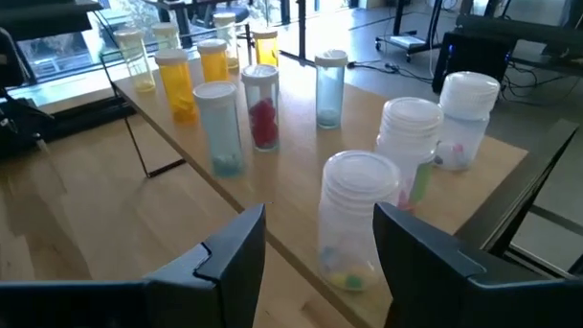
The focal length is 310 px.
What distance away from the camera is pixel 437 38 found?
3277 mm

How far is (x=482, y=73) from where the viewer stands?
2288mm

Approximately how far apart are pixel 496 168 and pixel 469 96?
0.068 metres

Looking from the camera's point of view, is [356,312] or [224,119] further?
[224,119]

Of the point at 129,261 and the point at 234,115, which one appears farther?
the point at 129,261

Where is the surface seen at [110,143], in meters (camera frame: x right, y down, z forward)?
(-0.311, -0.035, 0.532)

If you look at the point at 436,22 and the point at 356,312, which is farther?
the point at 436,22

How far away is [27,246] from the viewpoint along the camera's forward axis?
0.358m

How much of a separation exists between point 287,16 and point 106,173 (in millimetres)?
3861

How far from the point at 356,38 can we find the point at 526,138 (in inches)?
94.68

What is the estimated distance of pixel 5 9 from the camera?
0.759 m

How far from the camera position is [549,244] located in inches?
51.03

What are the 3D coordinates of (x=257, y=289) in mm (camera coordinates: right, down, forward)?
(-10, 36, 90)

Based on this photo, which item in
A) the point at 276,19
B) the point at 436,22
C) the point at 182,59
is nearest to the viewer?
the point at 182,59

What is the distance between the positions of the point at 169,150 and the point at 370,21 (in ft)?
15.176

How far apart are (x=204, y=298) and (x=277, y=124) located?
191 mm

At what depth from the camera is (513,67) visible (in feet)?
8.538

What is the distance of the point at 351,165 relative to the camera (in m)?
0.125

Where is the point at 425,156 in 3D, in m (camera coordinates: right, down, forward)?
(0.073, -0.004, 0.166)

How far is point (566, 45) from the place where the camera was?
2.305 m

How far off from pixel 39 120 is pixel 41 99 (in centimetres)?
18.3

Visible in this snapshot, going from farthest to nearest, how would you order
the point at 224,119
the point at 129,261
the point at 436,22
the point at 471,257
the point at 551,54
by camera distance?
the point at 436,22 > the point at 551,54 > the point at 129,261 > the point at 224,119 > the point at 471,257

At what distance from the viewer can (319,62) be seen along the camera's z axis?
0.779 ft
